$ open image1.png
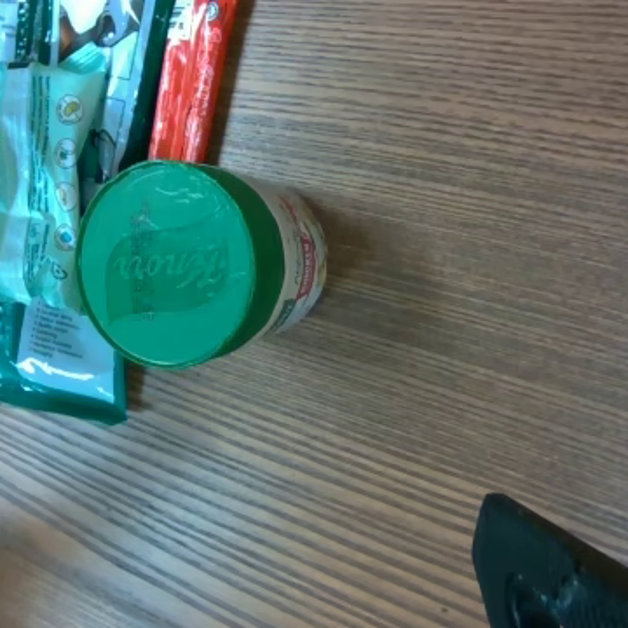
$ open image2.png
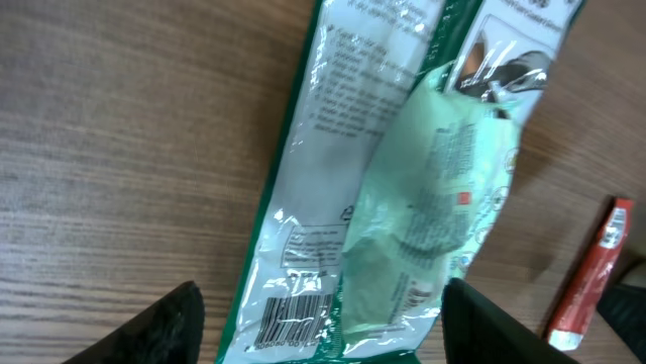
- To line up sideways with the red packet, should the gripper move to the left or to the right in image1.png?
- left
